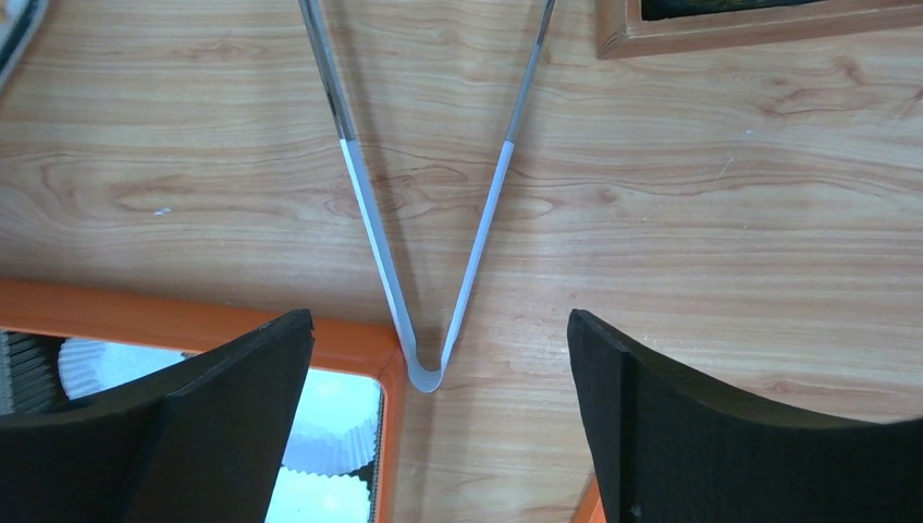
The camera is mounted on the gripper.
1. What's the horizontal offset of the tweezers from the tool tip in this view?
My estimate is 0.014 m to the left.
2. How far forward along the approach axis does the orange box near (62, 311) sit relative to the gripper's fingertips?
The orange box near (62, 311): 0.056 m.
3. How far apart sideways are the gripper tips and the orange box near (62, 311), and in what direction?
About 0.204 m to the left.
